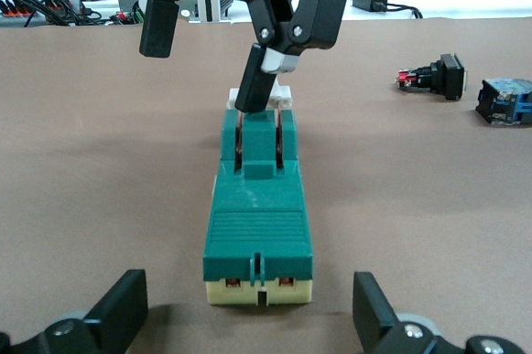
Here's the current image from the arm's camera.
the load switch at <258, 209> fingertip range (centimeters) ... 4.0
